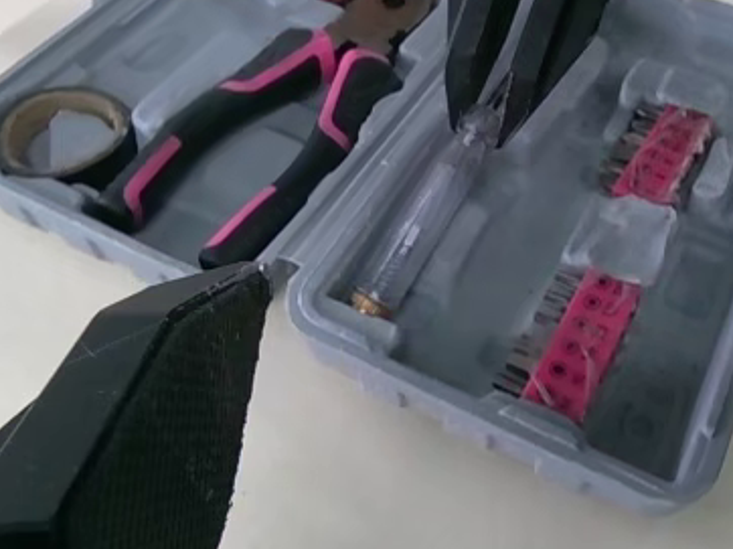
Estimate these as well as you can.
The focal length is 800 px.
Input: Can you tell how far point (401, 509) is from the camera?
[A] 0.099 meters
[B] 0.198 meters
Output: B
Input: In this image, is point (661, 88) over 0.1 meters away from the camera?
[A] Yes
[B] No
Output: A
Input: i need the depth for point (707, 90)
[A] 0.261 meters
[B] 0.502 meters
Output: A
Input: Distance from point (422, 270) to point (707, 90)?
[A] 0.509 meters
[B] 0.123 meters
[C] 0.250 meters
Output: B
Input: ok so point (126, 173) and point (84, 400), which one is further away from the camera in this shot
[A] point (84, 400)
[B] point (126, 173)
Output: B
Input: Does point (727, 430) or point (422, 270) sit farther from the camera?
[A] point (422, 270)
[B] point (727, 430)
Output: A
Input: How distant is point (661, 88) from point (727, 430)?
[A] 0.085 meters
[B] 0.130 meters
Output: B
